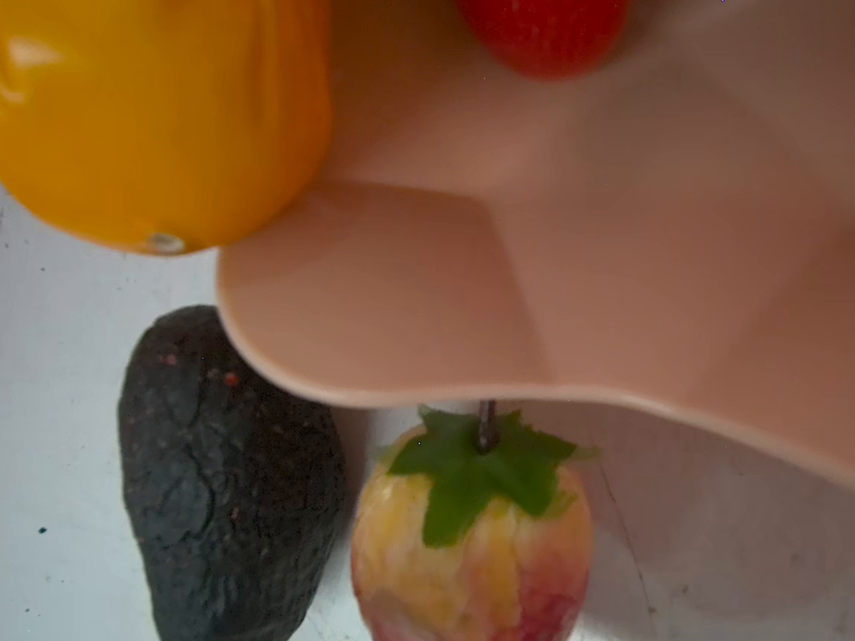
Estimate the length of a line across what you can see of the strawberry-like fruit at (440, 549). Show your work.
Real size ~ 4.6 cm
Edges: (356, 517), (583, 604)
Size in the image = sqrt((583 - 356)**2 + (604 - 517)**2) = 243 px
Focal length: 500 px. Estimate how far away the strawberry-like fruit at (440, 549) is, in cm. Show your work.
Distance = focal length * real size / size in the image = 500 * 4.6 / 243 = 9.5 cm
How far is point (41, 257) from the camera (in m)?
0.191
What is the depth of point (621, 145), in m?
0.103
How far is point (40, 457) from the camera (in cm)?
19.9
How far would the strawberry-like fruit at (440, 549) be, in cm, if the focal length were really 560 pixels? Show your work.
Distance = focal length * real size / size in the image = 560 * 4.6 / 243 = 10.6 cm
